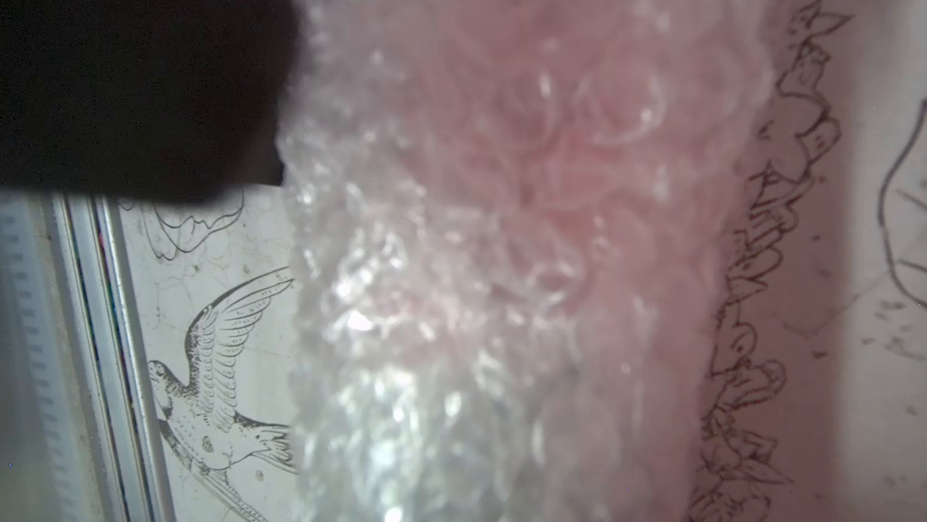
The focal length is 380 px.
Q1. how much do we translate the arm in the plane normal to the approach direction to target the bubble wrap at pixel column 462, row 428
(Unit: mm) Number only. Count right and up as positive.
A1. (-6, 40)

